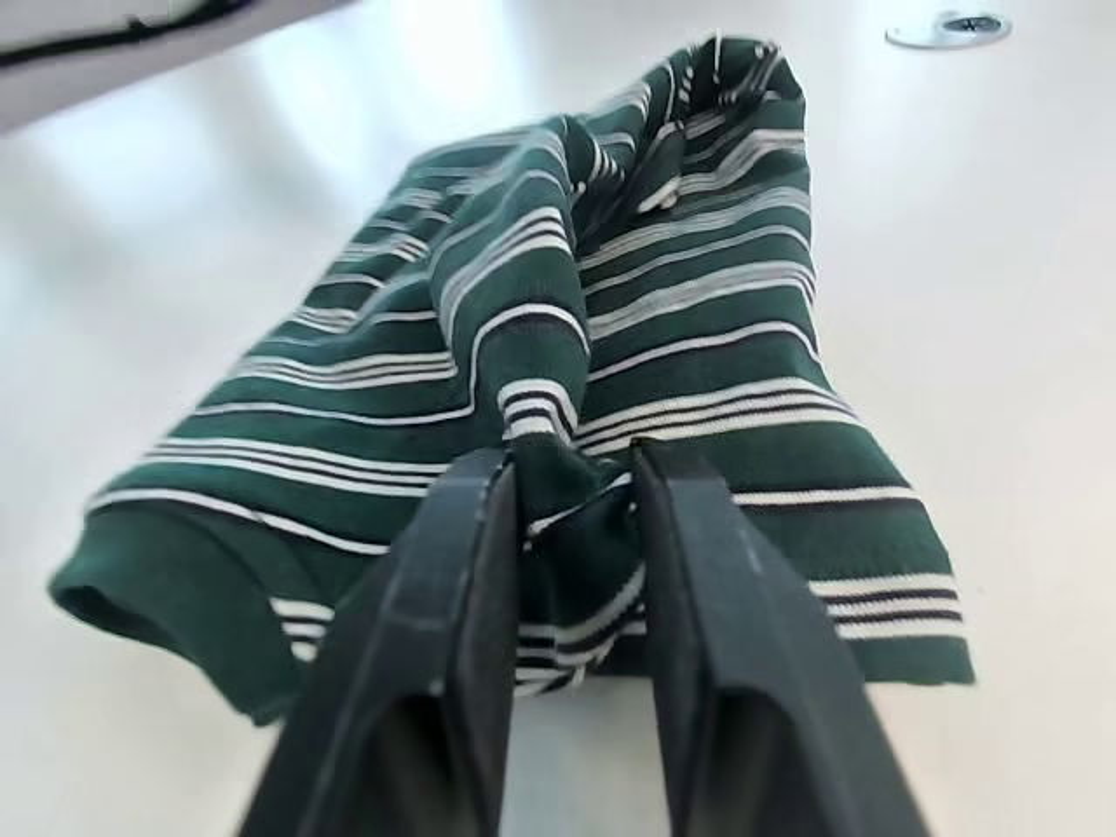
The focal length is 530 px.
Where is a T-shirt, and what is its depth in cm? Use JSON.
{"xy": [571, 286], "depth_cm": 12.0}
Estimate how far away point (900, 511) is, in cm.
10.3
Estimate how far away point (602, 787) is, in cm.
9.5
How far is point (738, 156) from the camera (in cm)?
19.6
